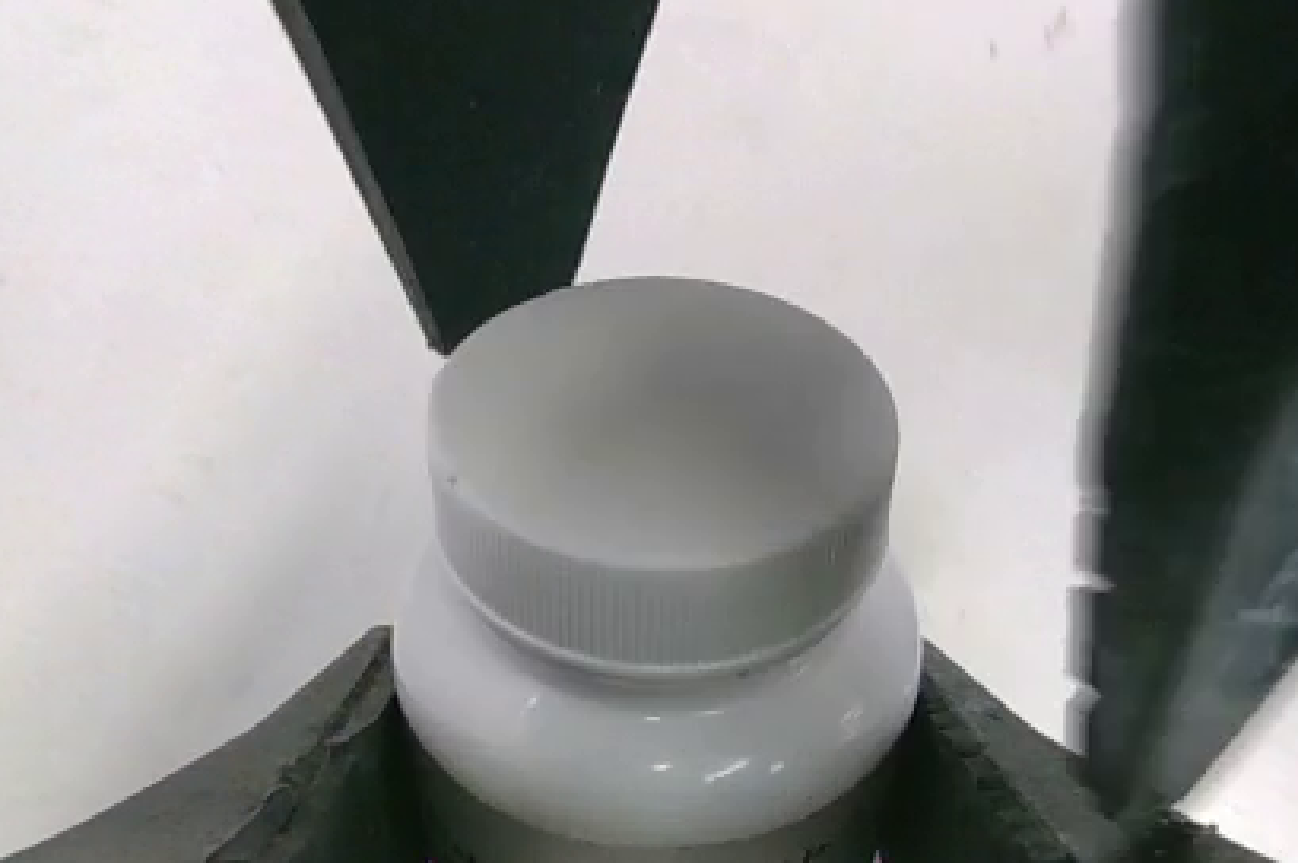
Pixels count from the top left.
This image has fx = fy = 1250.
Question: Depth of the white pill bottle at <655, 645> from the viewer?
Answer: 9.3 cm.

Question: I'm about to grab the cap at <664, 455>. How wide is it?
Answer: 3.5 cm.

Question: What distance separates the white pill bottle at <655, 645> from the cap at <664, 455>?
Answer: 1.4 cm.

